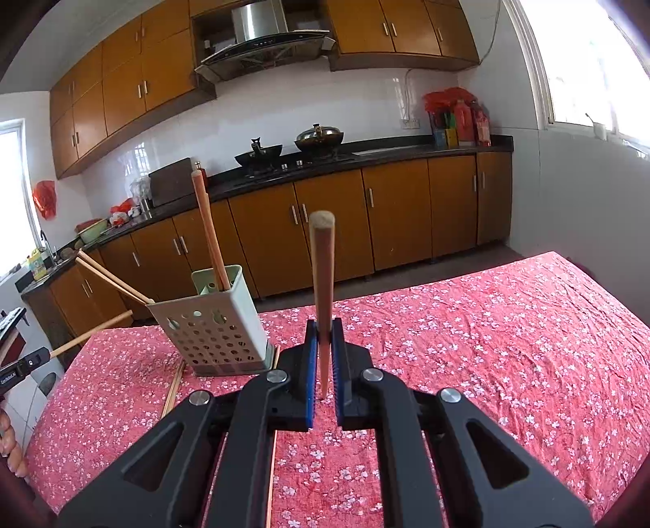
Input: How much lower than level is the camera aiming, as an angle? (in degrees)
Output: 26
